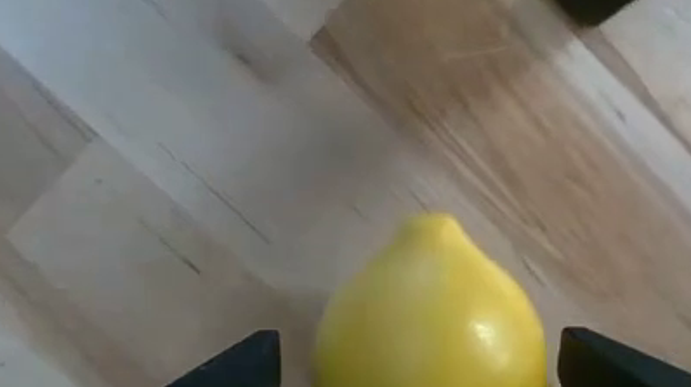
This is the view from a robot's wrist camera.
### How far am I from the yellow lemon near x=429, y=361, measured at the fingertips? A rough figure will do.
About 16mm

